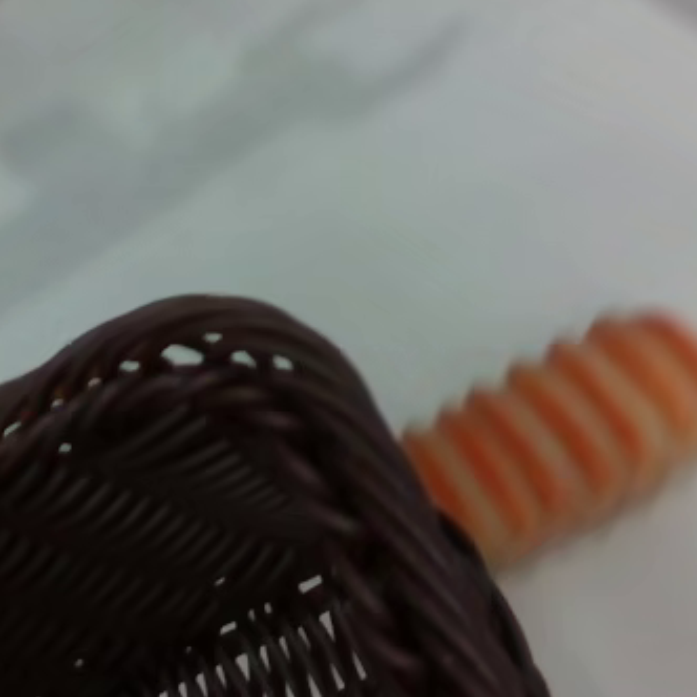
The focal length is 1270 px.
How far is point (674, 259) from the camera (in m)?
0.529
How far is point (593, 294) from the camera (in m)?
0.527
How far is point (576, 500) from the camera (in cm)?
43.0
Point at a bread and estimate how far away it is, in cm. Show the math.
Pixel: (567, 412)
Edge pixels: (537, 357), (622, 509)
Size in pixels = sqrt((622 - 537)**2 + (509 - 357)**2) = 174 px
Physical size ~ 6.0 cm
Depth = focal length * physical size / size in pixels = 1270 * 6.0 / 174 = 43.8 cm
